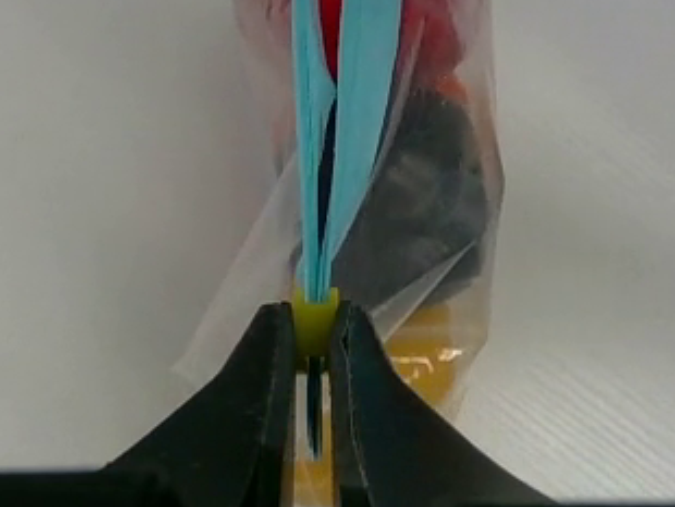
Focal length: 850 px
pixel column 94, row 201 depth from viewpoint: 0.341 m
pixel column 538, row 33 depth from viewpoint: 0.385 m
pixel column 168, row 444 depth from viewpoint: 0.087 m
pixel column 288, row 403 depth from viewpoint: 0.099 m
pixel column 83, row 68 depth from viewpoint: 0.360 m
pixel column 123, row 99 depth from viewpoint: 0.357 m
